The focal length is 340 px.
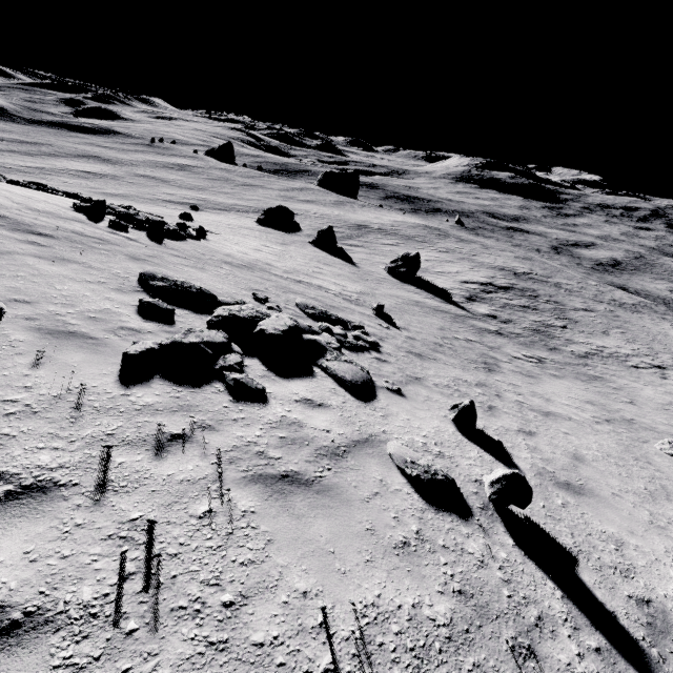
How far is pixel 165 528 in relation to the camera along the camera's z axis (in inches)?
118

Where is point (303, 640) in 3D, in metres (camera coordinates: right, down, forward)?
(-0.25, 2.34, 2.58)

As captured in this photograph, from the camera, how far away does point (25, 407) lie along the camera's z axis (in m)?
3.70

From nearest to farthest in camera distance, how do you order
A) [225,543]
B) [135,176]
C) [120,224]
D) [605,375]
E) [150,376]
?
[225,543], [150,376], [120,224], [605,375], [135,176]

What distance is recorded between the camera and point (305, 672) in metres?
2.41

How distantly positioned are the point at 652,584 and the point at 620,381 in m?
16.0

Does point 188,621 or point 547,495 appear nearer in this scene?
point 188,621

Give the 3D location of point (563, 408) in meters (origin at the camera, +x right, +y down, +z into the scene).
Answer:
(7.81, 2.48, 11.59)

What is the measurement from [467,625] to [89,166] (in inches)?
3048

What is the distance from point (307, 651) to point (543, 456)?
6939 mm

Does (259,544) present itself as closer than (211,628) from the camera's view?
No

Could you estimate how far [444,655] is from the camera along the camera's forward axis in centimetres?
289

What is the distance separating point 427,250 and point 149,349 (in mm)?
38733

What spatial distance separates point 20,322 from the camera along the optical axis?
16.6ft

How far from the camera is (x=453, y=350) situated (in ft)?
46.5

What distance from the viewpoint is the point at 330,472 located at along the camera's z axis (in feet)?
14.3

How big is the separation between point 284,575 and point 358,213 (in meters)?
61.6

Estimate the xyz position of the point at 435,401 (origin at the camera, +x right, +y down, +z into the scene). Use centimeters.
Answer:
(248, 161, 840)

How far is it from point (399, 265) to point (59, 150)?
80211mm

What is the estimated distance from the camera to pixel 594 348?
70.9ft

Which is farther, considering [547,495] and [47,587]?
[547,495]

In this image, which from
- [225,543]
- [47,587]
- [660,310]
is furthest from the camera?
[660,310]

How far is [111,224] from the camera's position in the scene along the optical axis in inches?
524
